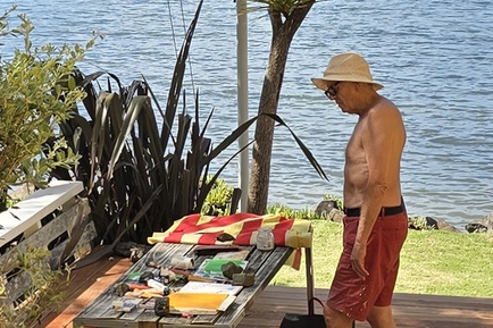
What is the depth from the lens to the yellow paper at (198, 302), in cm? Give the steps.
Edge pixels: (168, 296), (226, 298)
True size parallel to the image plane ≈ 21.7 cm
Apparent size = √((226 - 168)² + (298 - 296)²) = 58 px
Focal length ≈ 1200 px
Distance from the camera = focal length · true size / apparent size = 1200 · 21.7 / 58 = 449.0 cm
